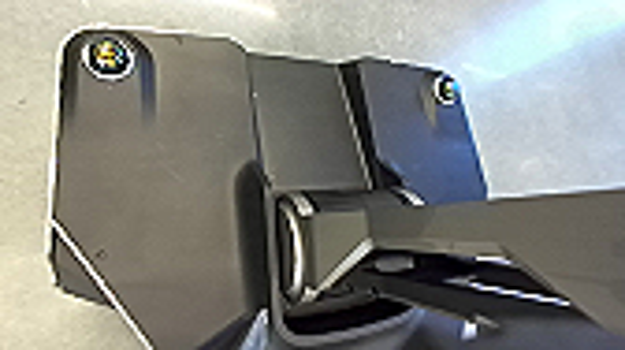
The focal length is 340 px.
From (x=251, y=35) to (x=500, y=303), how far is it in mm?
814

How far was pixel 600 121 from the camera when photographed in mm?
1392

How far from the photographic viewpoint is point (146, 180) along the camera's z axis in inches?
15.58

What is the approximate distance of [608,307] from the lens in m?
0.13

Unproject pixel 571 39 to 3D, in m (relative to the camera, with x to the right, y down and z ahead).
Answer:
(1.079, -0.569, 1.406)

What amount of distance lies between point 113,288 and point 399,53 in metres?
0.93

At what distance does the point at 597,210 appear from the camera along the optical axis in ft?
0.42

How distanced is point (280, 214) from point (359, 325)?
17.5 cm

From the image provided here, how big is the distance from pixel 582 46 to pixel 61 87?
182.8 centimetres

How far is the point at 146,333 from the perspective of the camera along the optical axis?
355mm

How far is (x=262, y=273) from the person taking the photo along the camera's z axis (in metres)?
0.41

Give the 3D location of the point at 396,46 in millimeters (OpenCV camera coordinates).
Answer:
(247, -379, 993)

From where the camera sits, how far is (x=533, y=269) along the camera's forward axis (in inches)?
4.46

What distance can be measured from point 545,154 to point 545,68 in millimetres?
353

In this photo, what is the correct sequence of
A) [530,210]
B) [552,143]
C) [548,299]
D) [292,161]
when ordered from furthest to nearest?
[552,143] > [292,161] > [548,299] > [530,210]

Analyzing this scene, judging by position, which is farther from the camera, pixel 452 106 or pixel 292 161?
pixel 452 106

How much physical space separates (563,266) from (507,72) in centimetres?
132.2

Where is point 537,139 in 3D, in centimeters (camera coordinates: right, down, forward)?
(81.0, -12.8, 121.3)

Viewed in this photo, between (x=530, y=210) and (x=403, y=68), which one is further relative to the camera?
(x=403, y=68)

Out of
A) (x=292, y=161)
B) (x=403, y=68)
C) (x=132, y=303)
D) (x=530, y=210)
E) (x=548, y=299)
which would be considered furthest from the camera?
(x=403, y=68)

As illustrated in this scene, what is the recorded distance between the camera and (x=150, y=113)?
0.42 metres

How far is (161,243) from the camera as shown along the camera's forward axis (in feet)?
1.25

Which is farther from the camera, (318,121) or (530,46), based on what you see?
(530,46)
